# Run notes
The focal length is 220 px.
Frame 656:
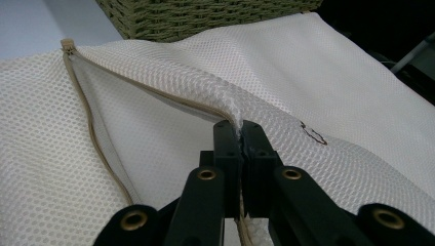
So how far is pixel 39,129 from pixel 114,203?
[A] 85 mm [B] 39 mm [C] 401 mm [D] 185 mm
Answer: [A] 85 mm
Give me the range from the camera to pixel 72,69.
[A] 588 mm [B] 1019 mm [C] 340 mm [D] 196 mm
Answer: [D] 196 mm
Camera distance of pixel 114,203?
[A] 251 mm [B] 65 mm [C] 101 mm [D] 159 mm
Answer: [D] 159 mm
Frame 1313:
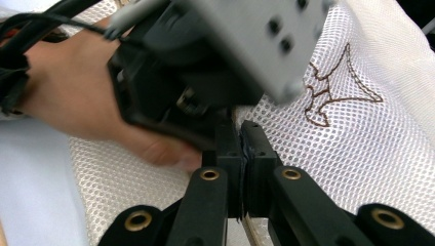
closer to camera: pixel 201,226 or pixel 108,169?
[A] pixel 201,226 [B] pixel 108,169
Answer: [A] pixel 201,226
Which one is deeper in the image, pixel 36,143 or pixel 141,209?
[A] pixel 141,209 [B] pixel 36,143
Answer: [B] pixel 36,143
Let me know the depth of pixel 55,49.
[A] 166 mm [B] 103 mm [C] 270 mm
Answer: [B] 103 mm
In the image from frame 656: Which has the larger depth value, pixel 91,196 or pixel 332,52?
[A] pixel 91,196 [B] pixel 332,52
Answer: [B] pixel 332,52
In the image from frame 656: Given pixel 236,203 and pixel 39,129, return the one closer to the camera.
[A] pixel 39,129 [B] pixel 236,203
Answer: [B] pixel 236,203
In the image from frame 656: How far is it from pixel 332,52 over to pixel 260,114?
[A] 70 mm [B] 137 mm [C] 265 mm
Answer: [C] 265 mm
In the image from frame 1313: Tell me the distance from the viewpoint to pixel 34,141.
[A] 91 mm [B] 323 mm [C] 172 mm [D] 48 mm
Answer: [C] 172 mm
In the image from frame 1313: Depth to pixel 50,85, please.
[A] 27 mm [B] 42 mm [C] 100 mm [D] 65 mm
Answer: [C] 100 mm
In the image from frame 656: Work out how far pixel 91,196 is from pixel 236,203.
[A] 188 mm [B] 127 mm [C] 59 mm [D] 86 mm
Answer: [B] 127 mm
